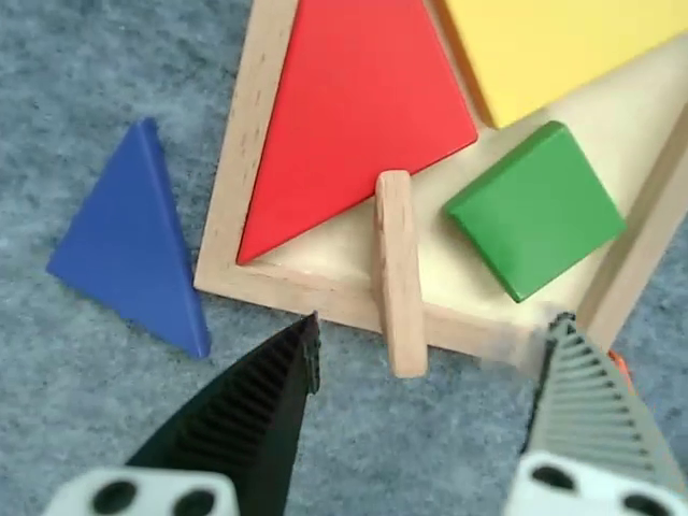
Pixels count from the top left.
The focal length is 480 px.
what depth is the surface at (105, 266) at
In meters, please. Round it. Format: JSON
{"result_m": 0.12}
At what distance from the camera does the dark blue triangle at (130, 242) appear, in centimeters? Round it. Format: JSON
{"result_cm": 12}
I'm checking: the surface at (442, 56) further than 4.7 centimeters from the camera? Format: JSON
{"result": true}
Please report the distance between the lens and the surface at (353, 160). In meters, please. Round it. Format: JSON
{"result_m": 0.12}
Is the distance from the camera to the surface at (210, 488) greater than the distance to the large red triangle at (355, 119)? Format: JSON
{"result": false}
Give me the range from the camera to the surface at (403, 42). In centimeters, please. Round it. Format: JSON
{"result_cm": 11}
